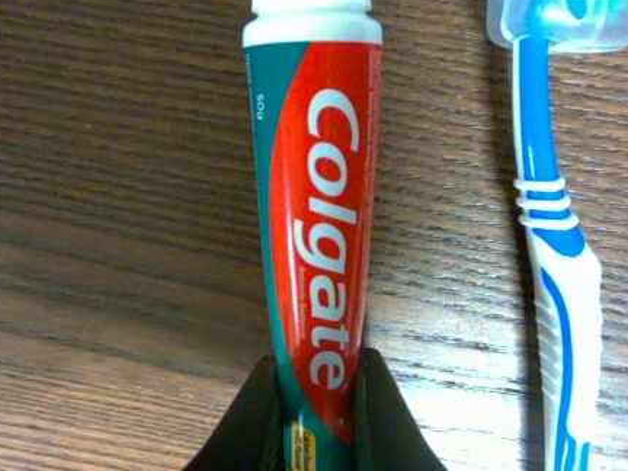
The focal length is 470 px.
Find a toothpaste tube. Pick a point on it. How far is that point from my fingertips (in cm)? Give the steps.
Where the fingertips would meet: pixel (298, 381), depth: about 9.5 cm
Toothpaste tube: pixel (311, 39), depth: about 6.3 cm
Ahead = object depth - fingertip depth = 6.3 - 9.5 = -3.2 cm
Right of the fingertips: about 0.2 cm
Down from the fingertips: about -5.7 cm
Distance = sqrt(ahead^2 + right^2 + down^2) = sqrt((-3.2)^2 + 0.2^2 + (-5.7)^2) = 6.5 cm
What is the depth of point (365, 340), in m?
0.10
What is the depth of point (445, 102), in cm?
9.3
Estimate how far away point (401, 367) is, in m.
0.10
